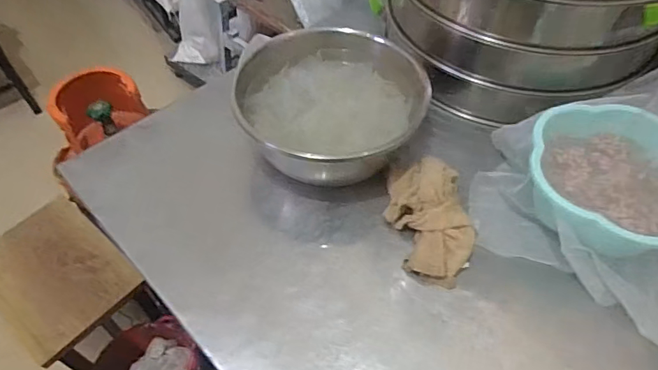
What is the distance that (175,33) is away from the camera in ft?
7.165

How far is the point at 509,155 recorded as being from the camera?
33.41 inches

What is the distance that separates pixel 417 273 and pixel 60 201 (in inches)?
35.70

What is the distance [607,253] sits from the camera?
66.2 centimetres

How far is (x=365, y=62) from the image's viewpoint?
2.982ft

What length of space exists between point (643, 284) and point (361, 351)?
16.02 inches

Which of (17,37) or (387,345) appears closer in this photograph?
(387,345)

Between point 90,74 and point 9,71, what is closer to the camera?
point 90,74

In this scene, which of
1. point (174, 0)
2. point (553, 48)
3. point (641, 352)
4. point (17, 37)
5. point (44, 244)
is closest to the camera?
point (641, 352)

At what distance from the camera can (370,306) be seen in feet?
2.200

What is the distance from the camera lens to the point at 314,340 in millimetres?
641

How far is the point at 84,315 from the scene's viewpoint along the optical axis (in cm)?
95.9

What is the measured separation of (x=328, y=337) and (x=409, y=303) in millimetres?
126

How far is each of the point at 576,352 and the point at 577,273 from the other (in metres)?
0.119

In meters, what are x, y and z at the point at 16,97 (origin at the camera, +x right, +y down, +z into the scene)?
(-1.304, -0.363, 1.944)

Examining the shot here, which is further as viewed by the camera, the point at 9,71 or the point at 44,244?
the point at 9,71

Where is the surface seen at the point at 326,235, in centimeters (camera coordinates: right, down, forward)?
(-0.4, 8.2, 74.7)

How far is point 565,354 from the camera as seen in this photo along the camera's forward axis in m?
0.620

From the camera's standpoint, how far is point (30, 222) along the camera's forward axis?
1.121m

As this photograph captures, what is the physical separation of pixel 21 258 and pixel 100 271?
0.191 meters

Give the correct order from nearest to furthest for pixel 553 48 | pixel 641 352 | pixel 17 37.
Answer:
pixel 641 352 < pixel 553 48 < pixel 17 37

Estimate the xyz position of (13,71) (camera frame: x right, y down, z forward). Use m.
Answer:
(-1.445, -0.521, 2.137)

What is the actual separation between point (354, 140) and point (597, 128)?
0.418m
